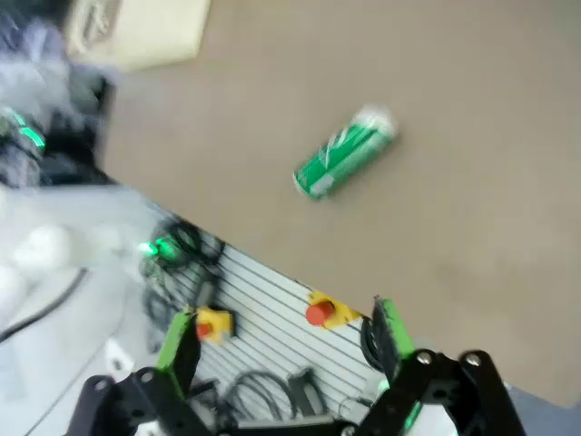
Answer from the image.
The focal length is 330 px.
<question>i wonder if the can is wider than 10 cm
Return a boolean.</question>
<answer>false</answer>
